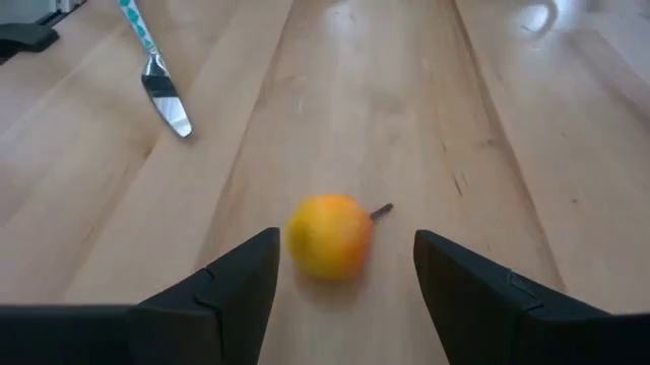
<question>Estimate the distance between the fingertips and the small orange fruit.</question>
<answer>about 1.0 centimetres</answer>
